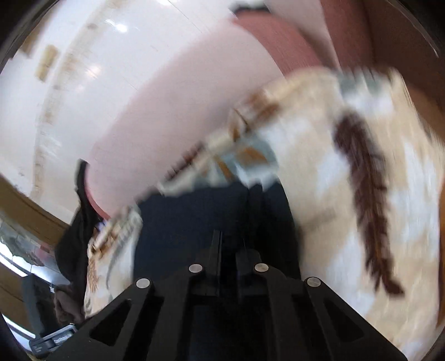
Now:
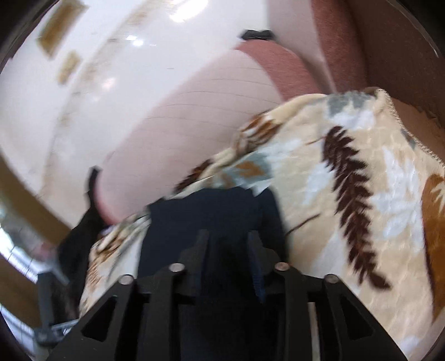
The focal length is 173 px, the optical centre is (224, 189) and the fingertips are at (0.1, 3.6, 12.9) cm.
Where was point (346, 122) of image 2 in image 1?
[360, 105]
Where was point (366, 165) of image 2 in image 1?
[385, 158]
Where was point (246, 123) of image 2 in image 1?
[243, 101]
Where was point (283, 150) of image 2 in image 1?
[288, 134]
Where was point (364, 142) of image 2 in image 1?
[382, 129]
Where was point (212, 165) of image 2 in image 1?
[206, 150]
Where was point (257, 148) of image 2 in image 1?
[257, 130]
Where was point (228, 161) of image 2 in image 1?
[224, 145]
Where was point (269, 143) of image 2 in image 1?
[271, 125]
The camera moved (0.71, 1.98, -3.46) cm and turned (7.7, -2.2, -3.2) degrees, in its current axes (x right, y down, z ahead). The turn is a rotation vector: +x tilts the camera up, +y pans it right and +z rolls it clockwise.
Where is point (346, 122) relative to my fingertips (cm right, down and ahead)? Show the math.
Match in image 1: (360, 105)
Lens distortion: too large to triangulate
Estimated depth ≈ 18.5 cm
Right of the camera ≈ 17.2 cm
Down from the camera ≈ -9.4 cm
From the fingertips = (right, down, depth) − fingertips = (17.2, -9.4, 18.5) − (0.1, 3.6, 12.9) = (17.1, -13.0, 5.6) cm
Between the fingers? no
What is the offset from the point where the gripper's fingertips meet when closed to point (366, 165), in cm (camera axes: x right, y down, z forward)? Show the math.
Match in image 1: (385, 158)
Lens distortion: too large to triangulate
Estimated depth ≈ 14.9 cm
Right of the camera ≈ 16.7 cm
Down from the camera ≈ -2.7 cm
From the fingertips = (right, down, depth) − fingertips = (16.7, -2.7, 14.9) − (0.1, 3.6, 12.9) = (16.6, -6.3, 2.0) cm
Between the fingers? no
